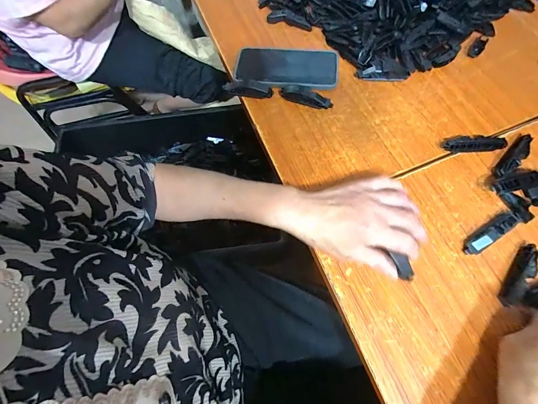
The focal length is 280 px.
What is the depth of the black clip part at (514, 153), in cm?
37.4
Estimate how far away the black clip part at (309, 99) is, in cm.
42.7
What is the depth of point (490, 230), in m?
0.328
